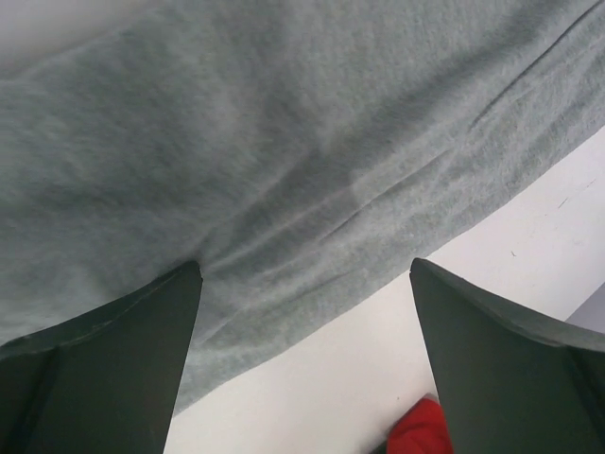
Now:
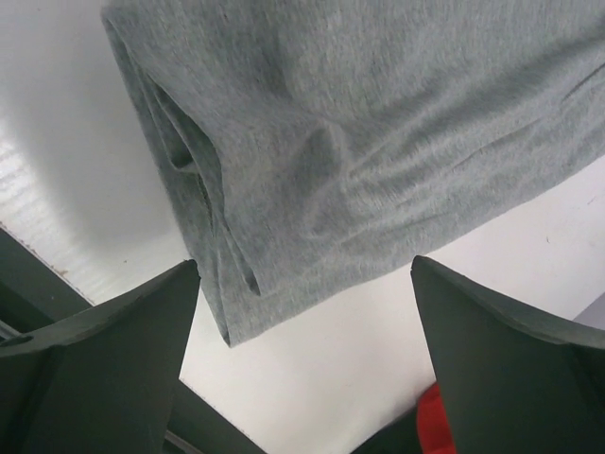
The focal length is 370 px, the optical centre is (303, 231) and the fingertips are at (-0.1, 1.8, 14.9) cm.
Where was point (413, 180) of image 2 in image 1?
[261, 265]
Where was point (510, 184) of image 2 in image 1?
[433, 223]
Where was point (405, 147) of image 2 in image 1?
[240, 232]
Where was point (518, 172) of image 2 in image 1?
[441, 207]
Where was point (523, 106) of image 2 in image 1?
[399, 152]
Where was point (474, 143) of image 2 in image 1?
[350, 203]
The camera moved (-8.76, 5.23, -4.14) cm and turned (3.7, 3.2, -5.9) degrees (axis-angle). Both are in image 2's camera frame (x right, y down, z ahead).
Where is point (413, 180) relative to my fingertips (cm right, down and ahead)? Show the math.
Match in image 1: (261, 265)
Lens distortion: small
Corrected for the turn = (261, 265) rotated by (-3.7, -3.2, 5.9) degrees = (235, 284)
Disparity in x = 235 − 413 = -178 px
Pixels from centre = 235 − 303 = -68 px
Depth = (focal length × move right − pixels from centre × move ahead) ÷ disparity = (370 × (-8.76) − (-68) × (-4.14)) ÷ (-178) = (-3241.2 − 281.52) ÷ (-178) = -3522.72 ÷ (-178) = 19.8 cm
Right of the camera = (x − centre x) × depth ÷ focal length = (413 − 303) × 19.8 ÷ 370 = 5.9 cm
Down from the camera = (y − centre y) × depth ÷ focal length = (180 − 231) × 19.8 ÷ 370 = -2.7 cm
From the fingertips = (right, down, depth) − fingertips = (5.9, -2.7, 19.8) − (-0.1, 1.8, 14.9) = (6.0, -4.5, 4.9) cm
Between the fingers? no
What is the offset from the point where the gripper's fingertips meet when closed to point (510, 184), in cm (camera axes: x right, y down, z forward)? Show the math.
Match in image 1: (433, 223)
Lens distortion: small
Corrected for the turn = (433, 223) rotated by (-3.7, -3.2, 5.9) degrees = (409, 259)
Disparity in x = 409 − 510 = -101 px
Pixels from centre = 409 − 303 = 106 px
Depth = (focal length × move right − pixels from centre × move ahead) ÷ disparity = (370 × (-8.76) − 106 × (-4.14)) ÷ (-101) = (-3241.2 − (-438.84)) ÷ (-101) = -2802.36 ÷ (-101) = 27.7 cm
Right of the camera ≈ 15.7 cm
Down from the camera ≈ -3.6 cm
From the fingertips = (right, down, depth) − fingertips = (15.7, -3.6, 27.7) − (-0.1, 1.8, 14.9) = (15.8, -5.4, 12.8) cm
Between the fingers? no
